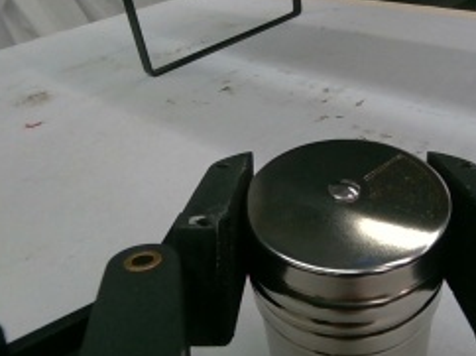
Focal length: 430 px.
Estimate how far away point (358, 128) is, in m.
0.26
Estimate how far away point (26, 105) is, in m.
0.33
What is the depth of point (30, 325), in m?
0.16
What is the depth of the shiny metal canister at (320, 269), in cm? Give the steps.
Physical size ~ 3.3 cm
Opposite edges: (250, 269), (437, 269)
Apparent size = 437 - 250 = 187 px
Depth = focal length * physical size / apparent size = 430 * 3.3 / 187 = 7.6 cm
